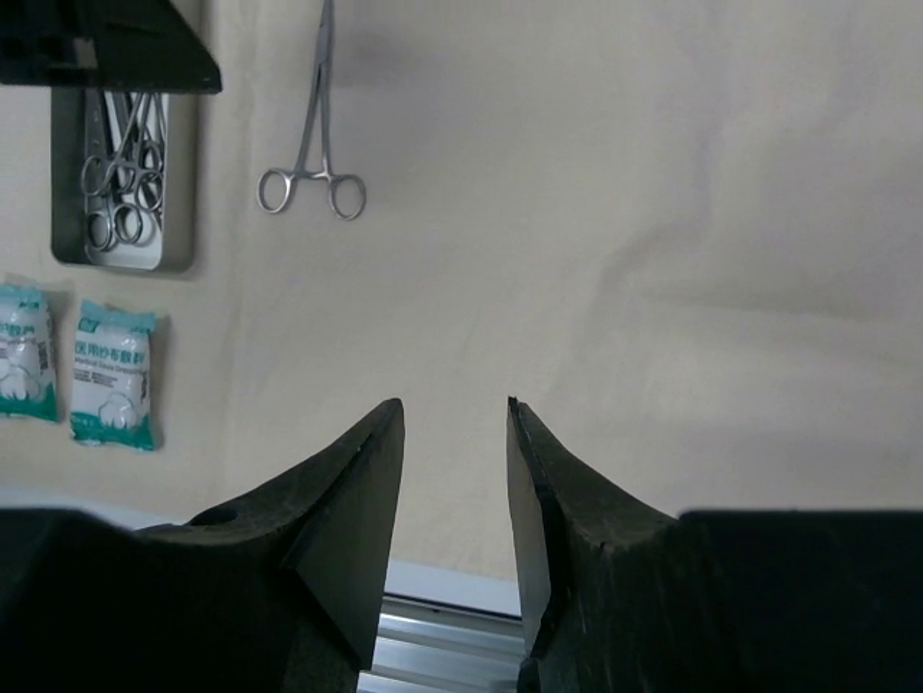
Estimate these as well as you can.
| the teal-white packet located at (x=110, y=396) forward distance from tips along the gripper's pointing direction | 13.6 cm |
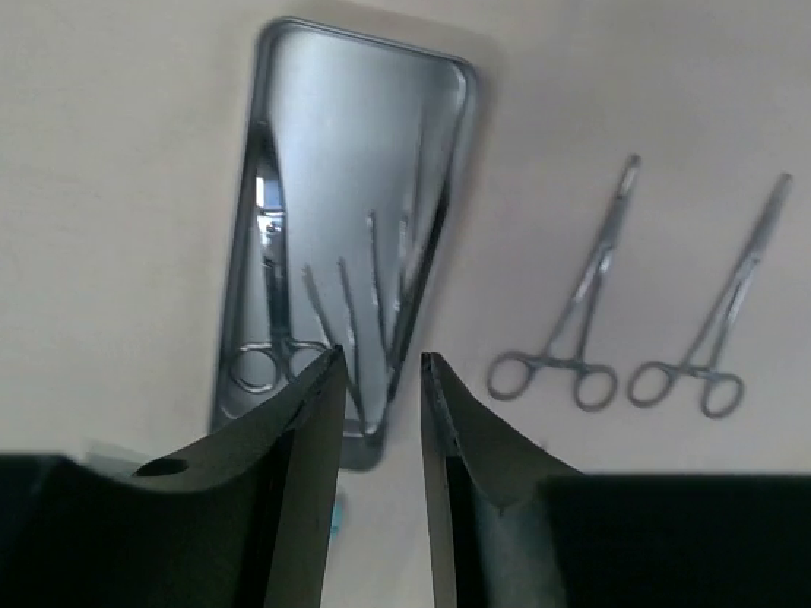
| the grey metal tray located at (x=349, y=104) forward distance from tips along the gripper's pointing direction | 13.9 cm |
